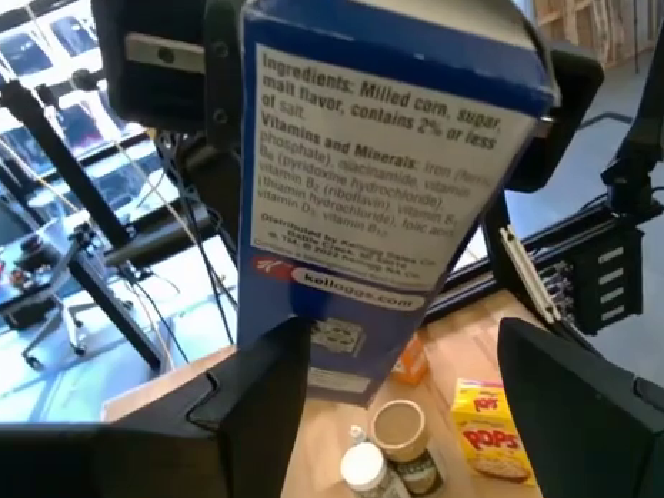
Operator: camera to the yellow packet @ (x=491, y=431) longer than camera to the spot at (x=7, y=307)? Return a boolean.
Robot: False
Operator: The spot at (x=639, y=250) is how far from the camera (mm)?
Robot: That's 739 mm.
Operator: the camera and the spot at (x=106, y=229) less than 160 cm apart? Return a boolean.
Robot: True
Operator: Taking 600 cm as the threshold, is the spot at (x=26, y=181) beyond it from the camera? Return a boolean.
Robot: False
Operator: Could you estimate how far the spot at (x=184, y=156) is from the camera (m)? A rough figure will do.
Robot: Maybe 0.50 m.
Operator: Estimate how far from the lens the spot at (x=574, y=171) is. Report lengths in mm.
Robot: About 2387 mm.
